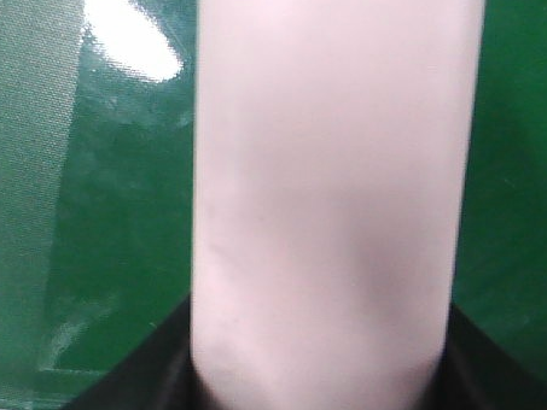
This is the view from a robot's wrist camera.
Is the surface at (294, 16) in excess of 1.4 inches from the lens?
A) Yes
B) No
A)
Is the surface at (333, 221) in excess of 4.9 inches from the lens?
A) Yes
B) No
B)
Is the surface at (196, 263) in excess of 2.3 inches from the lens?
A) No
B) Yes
B)
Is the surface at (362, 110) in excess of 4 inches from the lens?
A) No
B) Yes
A)
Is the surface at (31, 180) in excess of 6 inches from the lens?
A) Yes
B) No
A)
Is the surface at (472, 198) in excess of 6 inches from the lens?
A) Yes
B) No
A)
